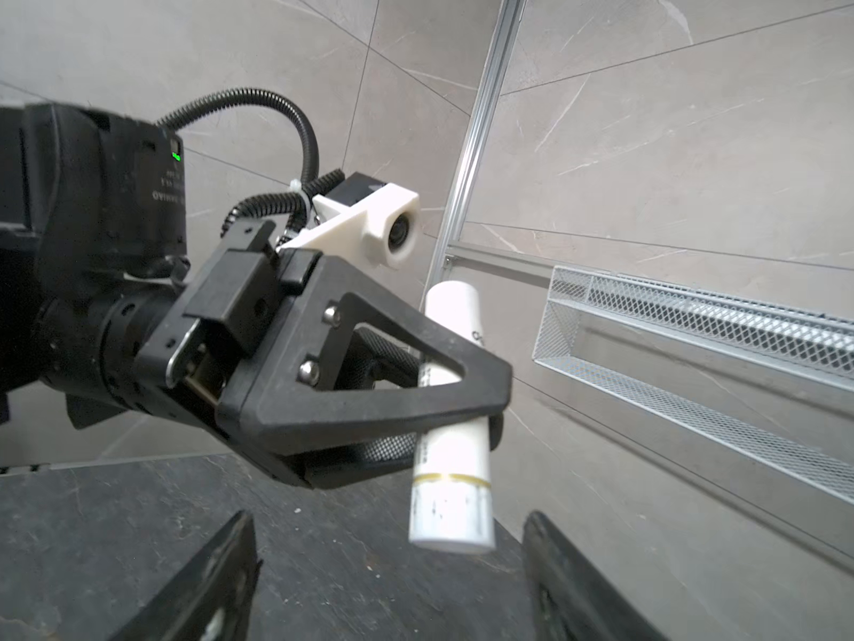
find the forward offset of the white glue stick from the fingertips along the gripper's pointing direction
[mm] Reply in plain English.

The white glue stick is 10 mm ahead.

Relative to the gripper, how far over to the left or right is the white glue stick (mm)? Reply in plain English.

Roughly 19 mm to the right.

